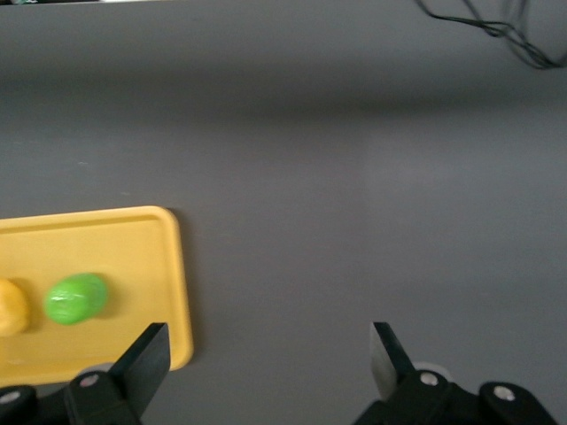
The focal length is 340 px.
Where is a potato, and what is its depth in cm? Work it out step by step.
Pixel: (11, 307)
Opposite edges: (15, 282), (15, 335)
Size in the image = 335 - 282 = 53 px
True size ≈ 7.9 cm
Distance = focal length · true size / size in the image = 340 · 7.9 / 53 = 50.7 cm
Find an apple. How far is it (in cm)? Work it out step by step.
Pixel: (77, 298)
Opposite edges: (68, 276), (83, 321)
Size in the image = √((83 - 68)² + (321 - 276)²) = 47 px
True size ≈ 7.1 cm
Distance = focal length · true size / size in the image = 340 · 7.1 / 47 = 51.4 cm
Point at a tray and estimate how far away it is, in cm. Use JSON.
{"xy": [133, 238], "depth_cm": 55.2}
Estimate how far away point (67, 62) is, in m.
0.53
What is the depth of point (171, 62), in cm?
53.6
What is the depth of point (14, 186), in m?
0.54
